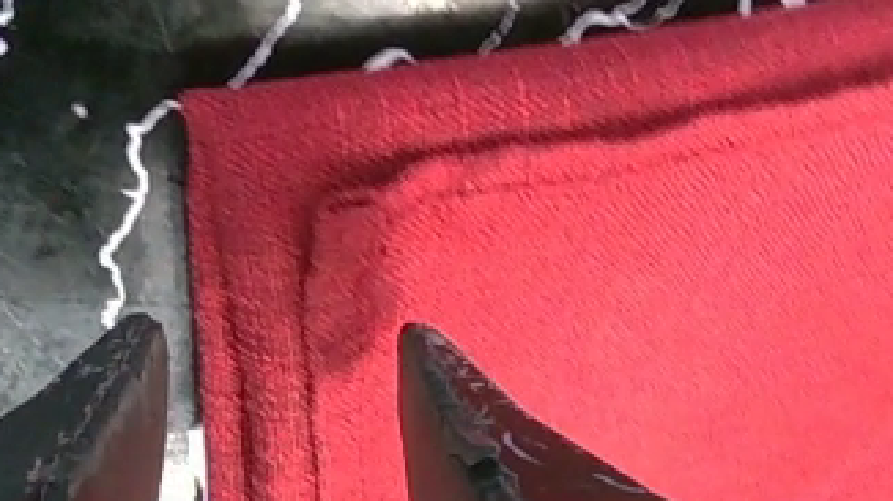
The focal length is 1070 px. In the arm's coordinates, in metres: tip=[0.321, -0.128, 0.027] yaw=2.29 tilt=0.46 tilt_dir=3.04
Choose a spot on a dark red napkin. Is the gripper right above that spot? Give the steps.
Dark red napkin: at (825, 264)
Where the gripper would land: (258, 295)
Error right in the picture ≈ 0.107 m
Error up in the picture ≈ -0.014 m (measured parallel to the ground, though from here the point appears above the landing spot)
Picture right, in the arm's axes = (cos(yaw), sin(yaw)) = (cos(2.29), sin(2.29)) = (-0.659, 0.752)
Picture up, in the arm's axes = (-sin(yaw), cos(yaw)) = (-0.752, -0.659)
Move = error right × picture right + error up × picture up = 0.107 × (-0.659, 0.752) + (-0.014) × (-0.752, -0.659) = (-0.060, 0.090) m
Goal = tip + move = (0.321, -0.128) + (-0.060, 0.090) = (0.261, -0.038) m
Distance to move = √((-0.060)² + 0.090²) = 0.108 m
Lined up (within 0.02 m)? 0.108 ≥ 0.02, so no
